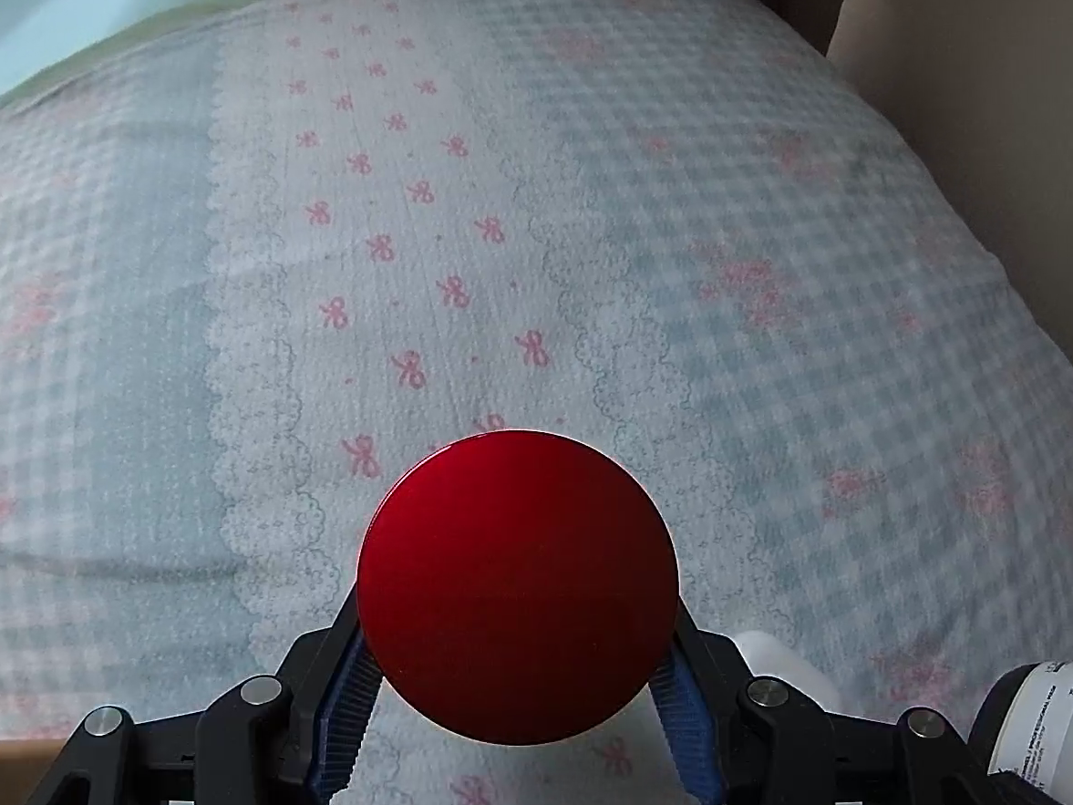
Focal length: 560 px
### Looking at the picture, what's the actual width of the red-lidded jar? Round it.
5 centimeters

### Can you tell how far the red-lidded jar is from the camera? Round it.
9 centimeters

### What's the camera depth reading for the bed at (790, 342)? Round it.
22 centimeters

